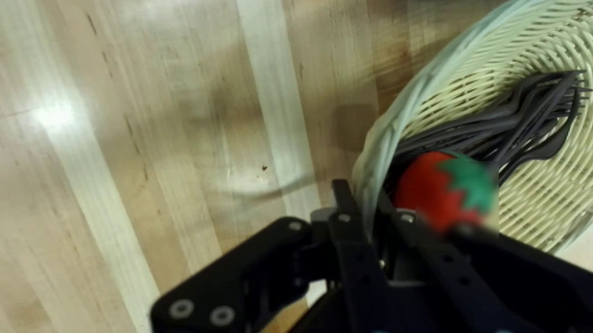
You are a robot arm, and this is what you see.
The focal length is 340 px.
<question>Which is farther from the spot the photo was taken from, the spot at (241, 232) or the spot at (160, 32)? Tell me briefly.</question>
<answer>The more distant is the spot at (241, 232).</answer>
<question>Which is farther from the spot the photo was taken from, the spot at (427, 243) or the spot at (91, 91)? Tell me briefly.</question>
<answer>The more distant is the spot at (91, 91).</answer>
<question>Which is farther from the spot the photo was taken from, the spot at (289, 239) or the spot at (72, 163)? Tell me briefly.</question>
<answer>The more distant is the spot at (72, 163).</answer>
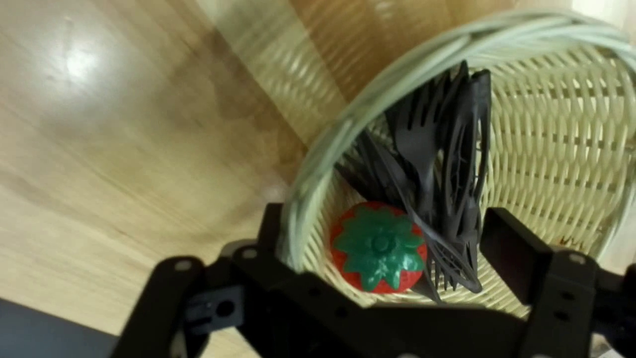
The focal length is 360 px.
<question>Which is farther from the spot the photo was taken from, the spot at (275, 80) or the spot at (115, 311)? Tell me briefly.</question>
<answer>The more distant is the spot at (115, 311).</answer>
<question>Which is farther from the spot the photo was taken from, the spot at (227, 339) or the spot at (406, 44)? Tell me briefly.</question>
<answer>The more distant is the spot at (227, 339).</answer>
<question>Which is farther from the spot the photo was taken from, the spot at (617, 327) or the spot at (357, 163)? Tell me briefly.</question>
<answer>The more distant is the spot at (357, 163).</answer>
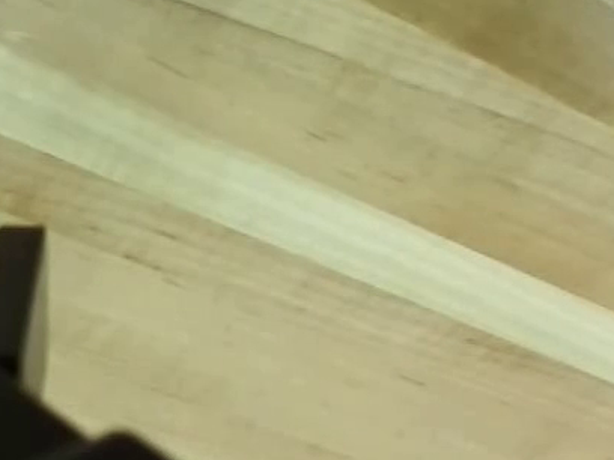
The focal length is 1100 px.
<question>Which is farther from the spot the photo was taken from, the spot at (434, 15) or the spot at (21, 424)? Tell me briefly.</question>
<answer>The more distant is the spot at (434, 15).</answer>
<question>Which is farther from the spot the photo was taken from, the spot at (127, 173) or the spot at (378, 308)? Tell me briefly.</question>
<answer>The more distant is the spot at (378, 308).</answer>
